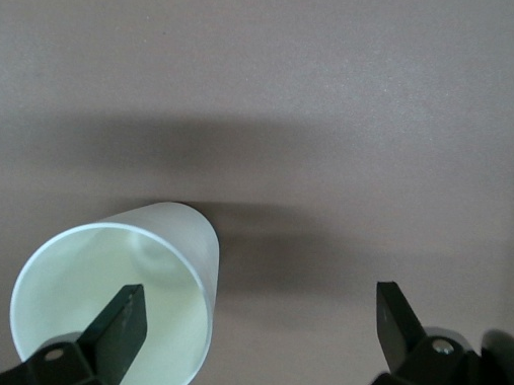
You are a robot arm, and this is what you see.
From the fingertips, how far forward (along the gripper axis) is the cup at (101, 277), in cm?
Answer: 2.9
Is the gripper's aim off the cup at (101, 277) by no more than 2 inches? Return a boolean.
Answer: False
